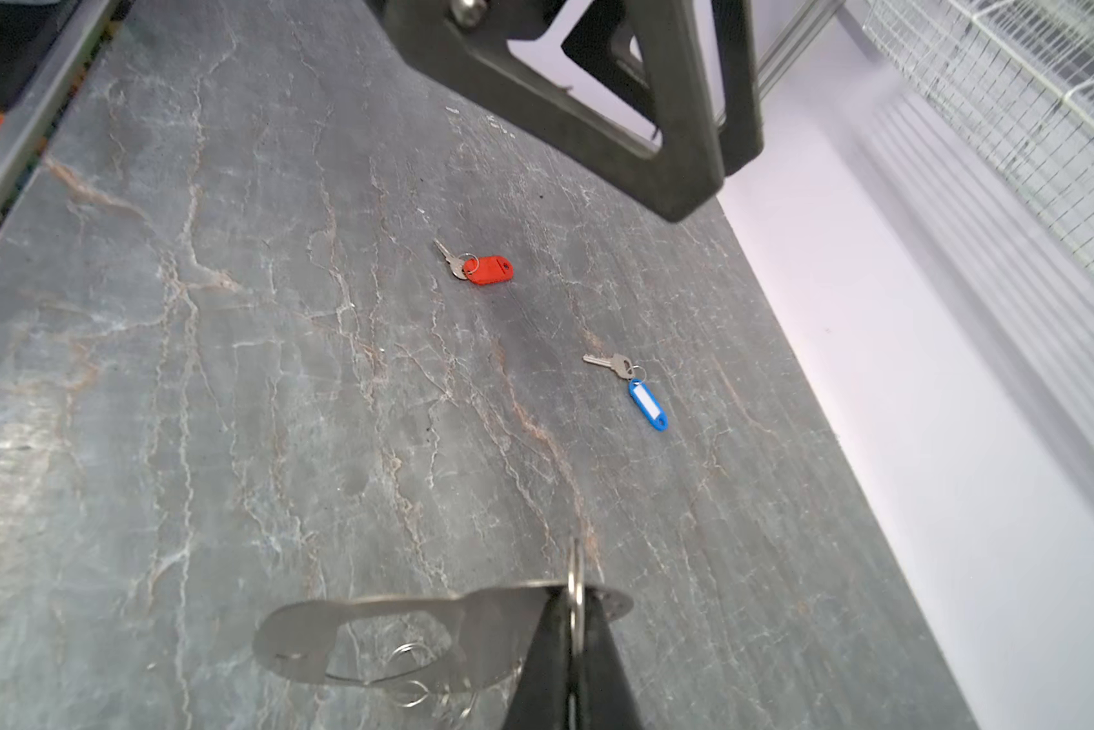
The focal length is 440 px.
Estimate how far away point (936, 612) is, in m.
0.47
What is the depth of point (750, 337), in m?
0.55
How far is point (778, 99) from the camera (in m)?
0.70
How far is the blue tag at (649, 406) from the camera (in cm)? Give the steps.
True size ~ 5.0 cm
Opposite edges: (631, 379), (665, 429)
Apparent size = sqrt((665 - 631)**2 + (429 - 379)**2) = 60 px
Depth = focal length * true size / apparent size = 440 * 5.0 / 60 = 36.7 cm
